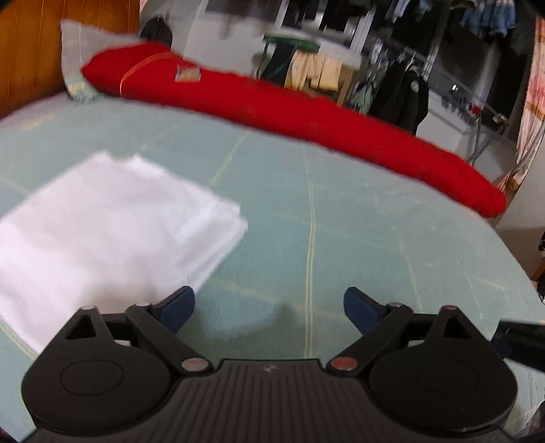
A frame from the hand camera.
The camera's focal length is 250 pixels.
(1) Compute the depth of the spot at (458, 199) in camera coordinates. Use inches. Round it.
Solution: 30 in
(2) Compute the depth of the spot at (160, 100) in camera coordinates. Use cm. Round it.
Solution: 63 cm
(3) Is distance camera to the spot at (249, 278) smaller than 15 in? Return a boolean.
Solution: true
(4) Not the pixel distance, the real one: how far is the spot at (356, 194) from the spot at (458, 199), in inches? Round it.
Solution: 24 in
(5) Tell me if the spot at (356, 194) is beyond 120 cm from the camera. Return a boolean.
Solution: false
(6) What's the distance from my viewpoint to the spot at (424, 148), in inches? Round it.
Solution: 30 in
